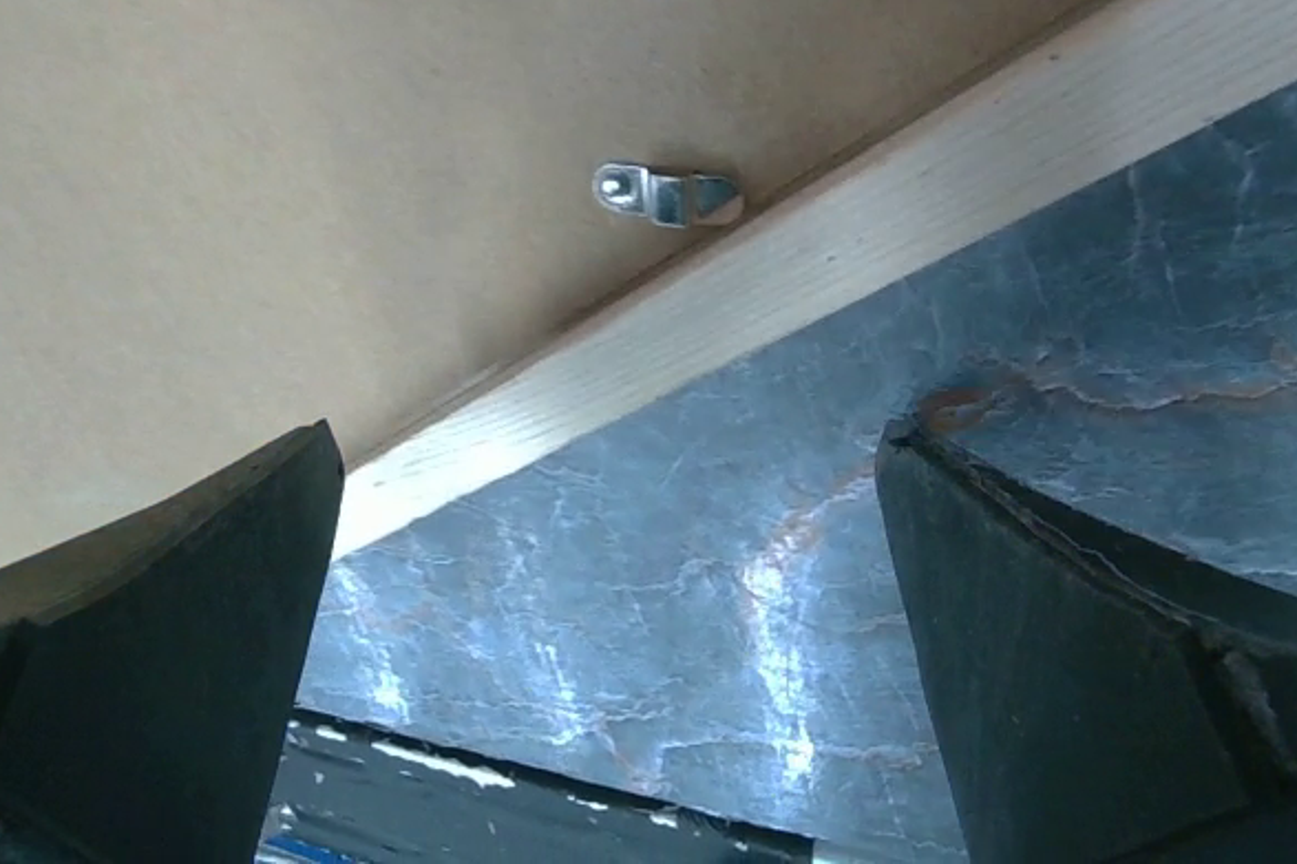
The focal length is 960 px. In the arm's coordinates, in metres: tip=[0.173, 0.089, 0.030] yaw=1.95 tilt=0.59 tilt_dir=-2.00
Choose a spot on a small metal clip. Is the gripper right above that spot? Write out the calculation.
Small metal clip: pixel (694, 199)
Spot straight below the gripper: (632, 412)
Error right in the image ≈ 0.008 m
Error up in the image ≈ 0.038 m
Image right, in the arm's axes = (cos(yaw), sin(yaw)) = (cos(1.95), sin(1.95)) = (-0.370, 0.929)
Image up, in the arm's axes = (-sin(yaw), cos(yaw)) = (-0.929, -0.370)
Move = error right × image right + error up × image up = 0.008 × (-0.370, 0.929) + 0.038 × (-0.929, -0.370) = (-0.038, -0.007) m
New position = tip + move = (0.173, 0.089) + (-0.038, -0.007) = (0.135, 0.082) m
Distance to move = √((-0.038)² + (-0.007)²) = 0.039 m
Lined up (within 0.02 m)? 0.039 ≥ 0.02, so no
